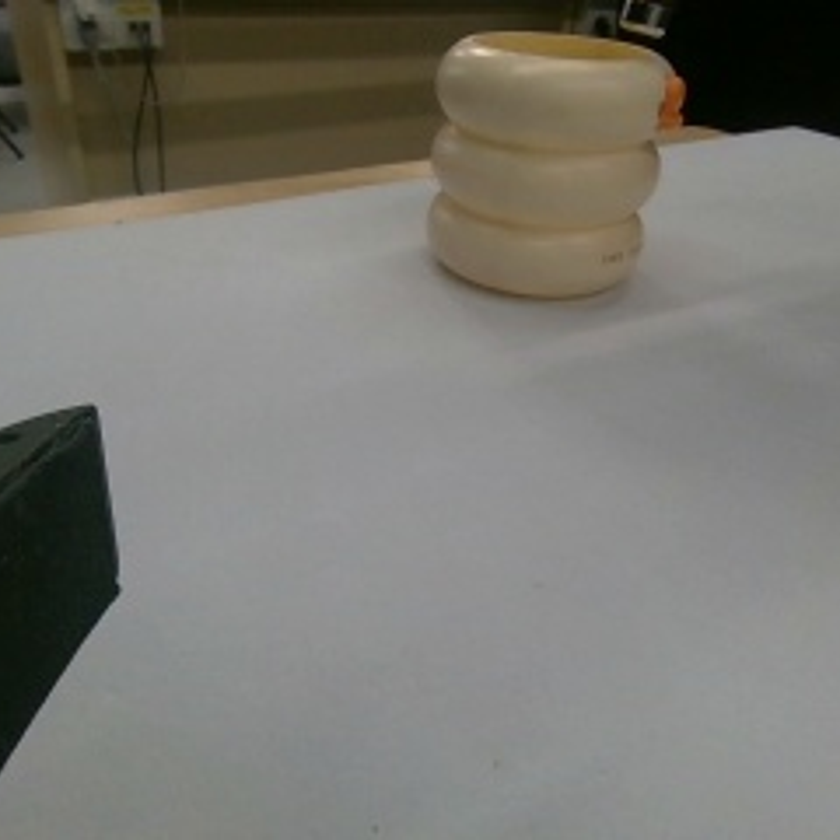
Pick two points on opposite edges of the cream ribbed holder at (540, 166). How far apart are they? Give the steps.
Actual span ≈ 9.6 cm
Opposite edges: (431, 158), (655, 170)
Span in pixels = √((655 - 431)² + (170 - 158)²) = 224 px
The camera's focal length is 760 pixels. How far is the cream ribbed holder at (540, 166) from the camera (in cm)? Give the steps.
Depth = focal length × actual span / span in pixels = 760 × 9.6 / 224 = 32.6 cm
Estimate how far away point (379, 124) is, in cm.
169.9
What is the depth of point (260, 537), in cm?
20.8
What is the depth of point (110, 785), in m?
0.15
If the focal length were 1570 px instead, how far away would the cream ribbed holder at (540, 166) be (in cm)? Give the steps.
Depth = focal length × actual span / span in pixels = 1570 × 9.6 / 224 = 67.3 cm
